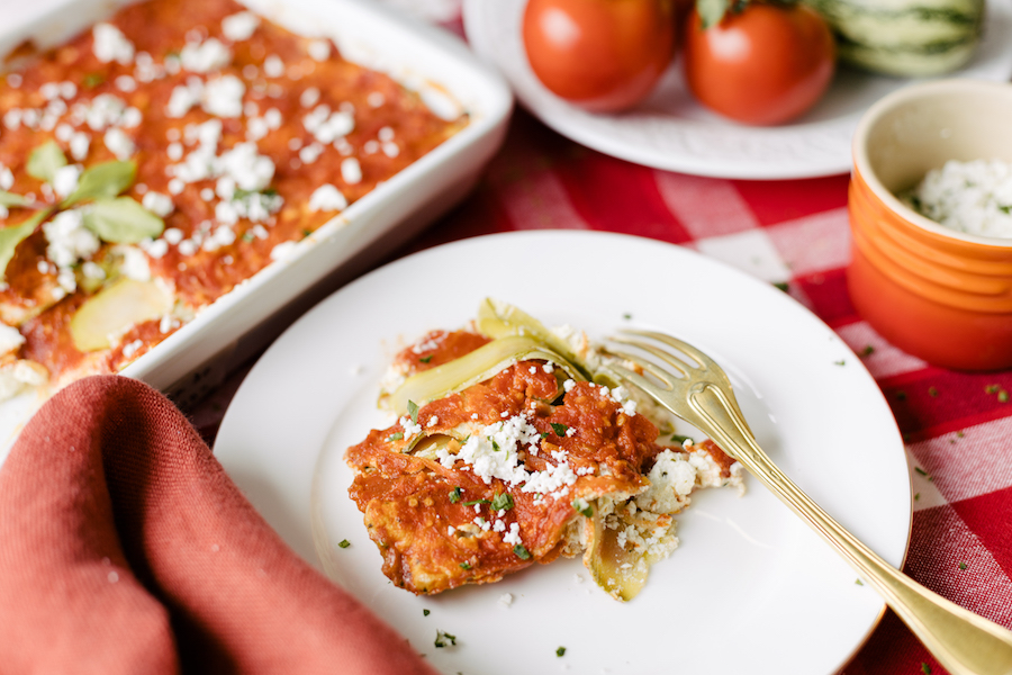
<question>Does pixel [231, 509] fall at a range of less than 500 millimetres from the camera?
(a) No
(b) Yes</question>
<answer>b</answer>
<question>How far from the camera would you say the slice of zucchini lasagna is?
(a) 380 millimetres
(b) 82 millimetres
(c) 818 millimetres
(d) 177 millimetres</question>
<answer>a</answer>
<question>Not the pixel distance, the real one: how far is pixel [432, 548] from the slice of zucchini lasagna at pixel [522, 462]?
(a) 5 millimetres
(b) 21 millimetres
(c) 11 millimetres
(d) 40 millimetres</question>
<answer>d</answer>
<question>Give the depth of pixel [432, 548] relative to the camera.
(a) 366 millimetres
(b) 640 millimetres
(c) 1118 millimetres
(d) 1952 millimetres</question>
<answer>a</answer>
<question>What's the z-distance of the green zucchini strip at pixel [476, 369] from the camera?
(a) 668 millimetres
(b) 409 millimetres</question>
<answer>b</answer>
